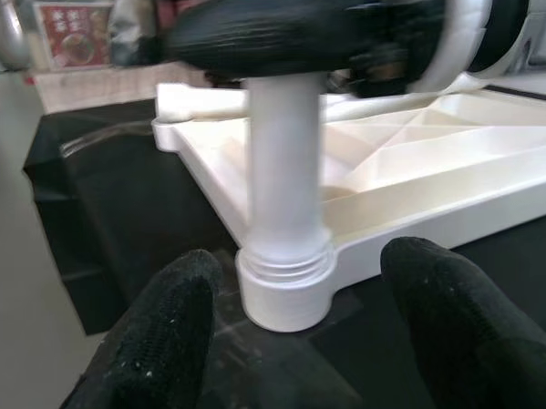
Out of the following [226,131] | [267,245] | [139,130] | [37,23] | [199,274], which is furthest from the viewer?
[37,23]

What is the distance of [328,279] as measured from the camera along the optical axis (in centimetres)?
20.2

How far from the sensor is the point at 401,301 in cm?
8.9

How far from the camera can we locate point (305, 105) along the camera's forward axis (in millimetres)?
147

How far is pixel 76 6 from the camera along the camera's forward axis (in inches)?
42.16

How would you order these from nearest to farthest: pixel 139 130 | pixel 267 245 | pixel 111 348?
1. pixel 111 348
2. pixel 267 245
3. pixel 139 130

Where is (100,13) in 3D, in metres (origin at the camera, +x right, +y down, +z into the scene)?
(-0.513, -0.570, 1.110)

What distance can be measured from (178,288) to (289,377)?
5.23 inches

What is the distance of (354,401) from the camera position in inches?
6.90

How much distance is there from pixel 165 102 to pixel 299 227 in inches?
12.31

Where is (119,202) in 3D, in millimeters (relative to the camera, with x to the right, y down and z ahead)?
(-142, -1, 345)

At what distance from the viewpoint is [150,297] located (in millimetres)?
75

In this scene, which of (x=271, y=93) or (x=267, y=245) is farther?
(x=267, y=245)

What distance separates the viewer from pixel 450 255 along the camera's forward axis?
0.264ft

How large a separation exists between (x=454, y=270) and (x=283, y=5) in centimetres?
8.1

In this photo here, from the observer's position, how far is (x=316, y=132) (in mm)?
160

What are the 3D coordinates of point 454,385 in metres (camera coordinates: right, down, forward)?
(0.033, 0.033, 0.065)

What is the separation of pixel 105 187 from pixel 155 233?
0.370 feet

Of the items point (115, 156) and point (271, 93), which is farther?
point (115, 156)

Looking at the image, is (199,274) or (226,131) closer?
(199,274)

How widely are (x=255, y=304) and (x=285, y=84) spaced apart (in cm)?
11.8

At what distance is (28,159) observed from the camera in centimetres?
67.8

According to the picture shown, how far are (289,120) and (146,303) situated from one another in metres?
0.10
